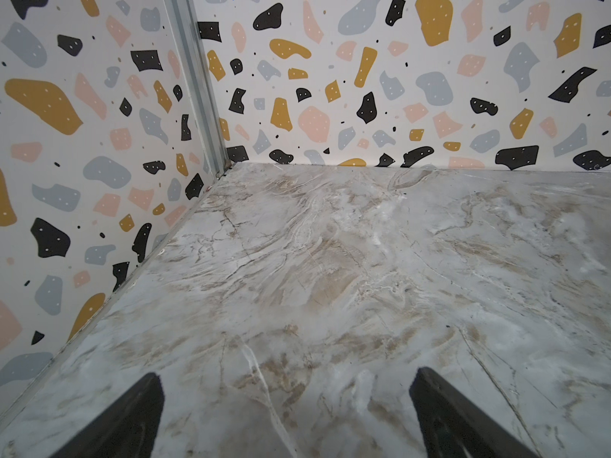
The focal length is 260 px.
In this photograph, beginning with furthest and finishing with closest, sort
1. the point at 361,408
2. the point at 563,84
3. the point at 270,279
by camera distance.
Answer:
the point at 563,84, the point at 270,279, the point at 361,408

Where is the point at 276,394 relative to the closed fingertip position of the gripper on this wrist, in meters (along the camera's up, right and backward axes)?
(-0.059, -0.014, -0.091)

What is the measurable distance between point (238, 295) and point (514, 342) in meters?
0.235

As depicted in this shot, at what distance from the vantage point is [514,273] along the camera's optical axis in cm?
26.4

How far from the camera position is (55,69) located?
25.1cm

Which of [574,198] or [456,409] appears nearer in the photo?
[456,409]

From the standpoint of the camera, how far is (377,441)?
0.162 m

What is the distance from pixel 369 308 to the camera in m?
0.236

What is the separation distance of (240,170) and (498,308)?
16.18 inches

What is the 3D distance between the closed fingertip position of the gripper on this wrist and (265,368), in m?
0.119

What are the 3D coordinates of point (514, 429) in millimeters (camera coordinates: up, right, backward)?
(-118, 130, -166)

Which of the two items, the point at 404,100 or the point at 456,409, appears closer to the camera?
the point at 456,409

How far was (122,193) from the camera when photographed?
33.0 centimetres

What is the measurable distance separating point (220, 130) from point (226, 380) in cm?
44.2

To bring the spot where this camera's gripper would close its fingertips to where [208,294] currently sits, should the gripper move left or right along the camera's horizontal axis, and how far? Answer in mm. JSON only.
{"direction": "left", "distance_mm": 92}

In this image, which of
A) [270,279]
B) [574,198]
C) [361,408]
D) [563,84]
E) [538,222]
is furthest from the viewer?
[563,84]

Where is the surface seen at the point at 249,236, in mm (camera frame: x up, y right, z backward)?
(-10, -73, -323)

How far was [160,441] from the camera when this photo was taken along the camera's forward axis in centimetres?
16.1

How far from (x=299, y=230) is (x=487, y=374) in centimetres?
21.8

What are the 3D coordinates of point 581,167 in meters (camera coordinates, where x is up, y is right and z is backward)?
(0.089, 0.430, -0.443)

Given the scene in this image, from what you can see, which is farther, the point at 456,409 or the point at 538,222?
the point at 538,222

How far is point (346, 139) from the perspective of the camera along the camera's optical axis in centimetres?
48.0

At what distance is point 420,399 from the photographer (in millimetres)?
90

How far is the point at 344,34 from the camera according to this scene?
397 mm

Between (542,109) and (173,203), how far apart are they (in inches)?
23.04

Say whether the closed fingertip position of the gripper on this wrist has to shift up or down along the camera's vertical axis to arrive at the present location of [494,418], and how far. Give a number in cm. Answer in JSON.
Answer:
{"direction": "down", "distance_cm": 6.0}

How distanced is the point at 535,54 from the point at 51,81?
0.585 metres
